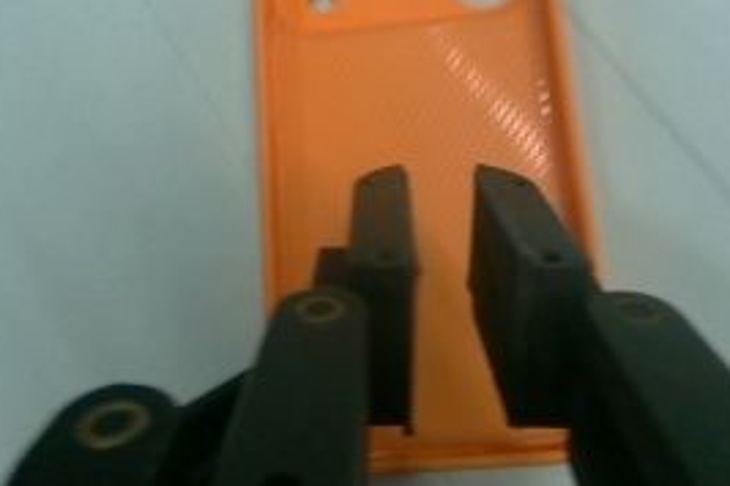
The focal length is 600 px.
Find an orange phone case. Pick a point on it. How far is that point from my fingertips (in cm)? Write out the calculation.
Where the fingertips would meet: pixel (431, 222), depth ~ 11.2 cm
Orange phone case: pixel (416, 80), depth ~ 15.5 cm
Forward = object depth - fingertip depth = 15.5 - 11.2 = 4.3 cm
Right of the fingertips ~ 0.0 cm
Down from the fingertips ~ -3.5 cm
Distance = sqrt(forward**2 + right**2 + down**2) = sqrt(4.3**2 + 0.0**2 + (-3.5)**2) = 5.5 cm
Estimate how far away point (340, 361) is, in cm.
6.2
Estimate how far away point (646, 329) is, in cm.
6.6
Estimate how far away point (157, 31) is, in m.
0.168
